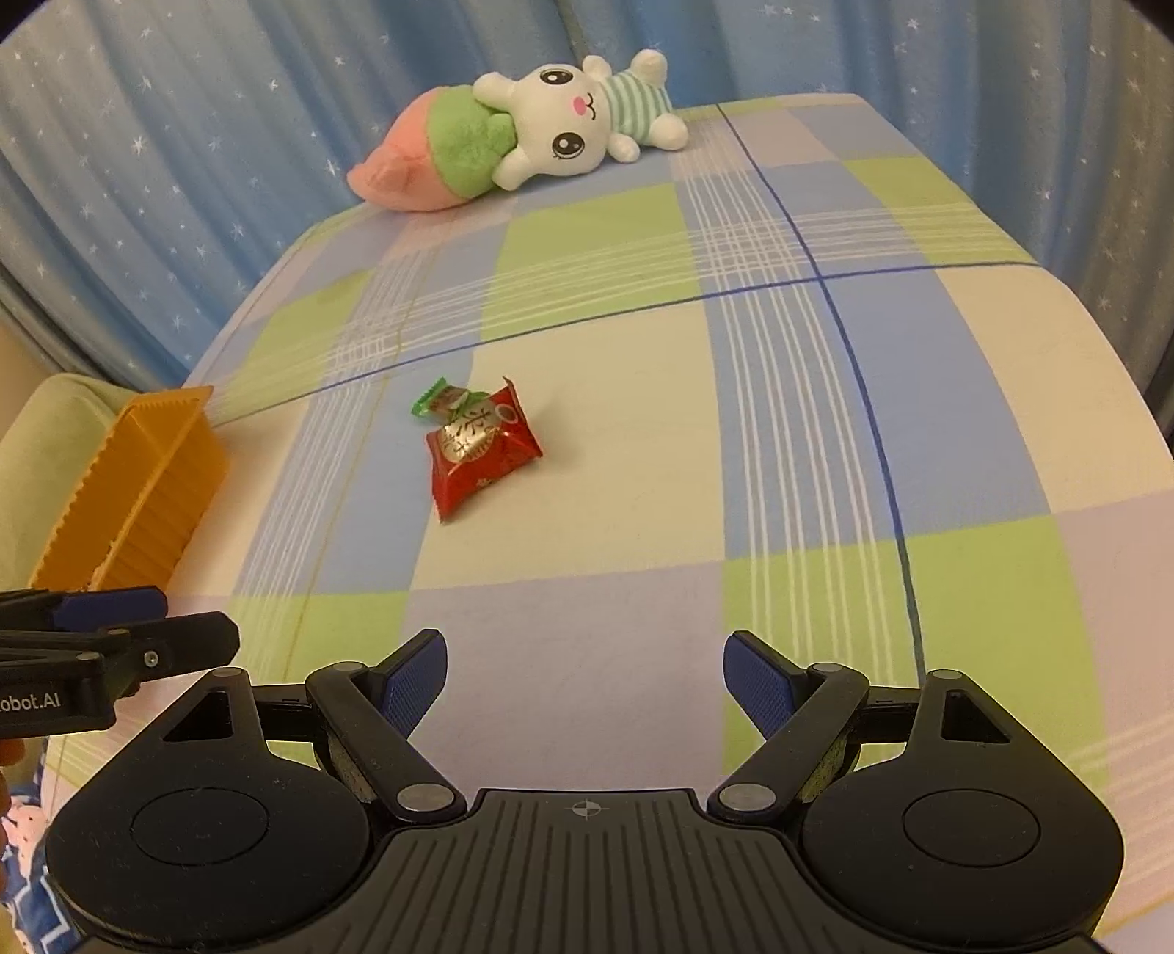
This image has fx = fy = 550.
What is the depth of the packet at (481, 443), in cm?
27.5
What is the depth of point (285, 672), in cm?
25.0
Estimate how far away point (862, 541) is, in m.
0.20
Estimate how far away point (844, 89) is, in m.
0.48
